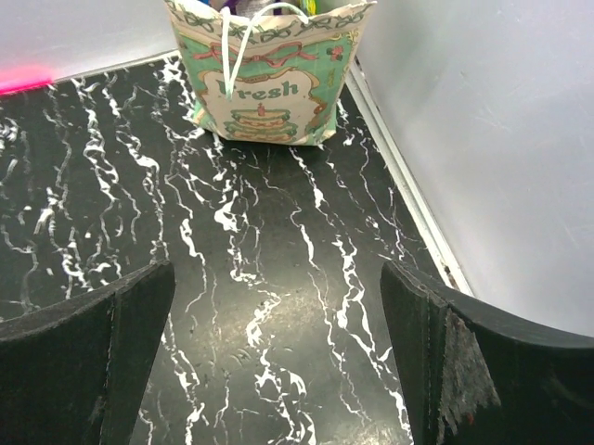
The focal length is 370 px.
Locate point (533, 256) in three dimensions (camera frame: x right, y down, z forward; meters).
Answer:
(0.238, 0.031, 0.366)

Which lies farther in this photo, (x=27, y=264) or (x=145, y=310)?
(x=27, y=264)

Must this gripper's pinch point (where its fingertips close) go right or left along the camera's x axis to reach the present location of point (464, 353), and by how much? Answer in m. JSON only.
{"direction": "right", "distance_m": 0.045}

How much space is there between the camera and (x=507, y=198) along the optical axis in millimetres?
376

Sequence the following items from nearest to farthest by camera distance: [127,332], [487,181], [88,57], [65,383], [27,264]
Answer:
1. [65,383]
2. [127,332]
3. [487,181]
4. [27,264]
5. [88,57]

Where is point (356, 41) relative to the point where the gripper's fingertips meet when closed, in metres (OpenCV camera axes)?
(0.063, -0.188, 0.187)

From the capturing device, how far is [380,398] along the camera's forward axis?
1.336 ft

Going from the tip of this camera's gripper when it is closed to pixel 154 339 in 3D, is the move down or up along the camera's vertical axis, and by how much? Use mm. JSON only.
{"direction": "down", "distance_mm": 22}

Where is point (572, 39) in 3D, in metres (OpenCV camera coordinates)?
(0.203, -0.138, 0.267)

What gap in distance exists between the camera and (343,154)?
0.517 meters

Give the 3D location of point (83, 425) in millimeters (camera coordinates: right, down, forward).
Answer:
(-48, 45, 81)

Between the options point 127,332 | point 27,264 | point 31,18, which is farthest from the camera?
point 31,18

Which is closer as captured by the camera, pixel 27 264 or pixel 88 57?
pixel 27 264

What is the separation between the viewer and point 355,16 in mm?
301

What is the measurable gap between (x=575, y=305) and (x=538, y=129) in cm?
16.6

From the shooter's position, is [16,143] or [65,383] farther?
[16,143]

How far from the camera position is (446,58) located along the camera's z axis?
0.403 m

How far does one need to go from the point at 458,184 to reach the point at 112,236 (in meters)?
0.436

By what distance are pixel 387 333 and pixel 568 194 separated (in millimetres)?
235

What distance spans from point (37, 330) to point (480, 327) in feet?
0.301

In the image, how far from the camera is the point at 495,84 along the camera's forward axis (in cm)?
34.7

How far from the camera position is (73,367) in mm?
78

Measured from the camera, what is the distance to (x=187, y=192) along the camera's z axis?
48.4 cm

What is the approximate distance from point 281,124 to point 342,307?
23.2cm

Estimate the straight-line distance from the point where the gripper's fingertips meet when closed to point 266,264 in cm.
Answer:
30.9

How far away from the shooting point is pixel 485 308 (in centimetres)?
9.0

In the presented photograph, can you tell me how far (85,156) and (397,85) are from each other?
0.446m
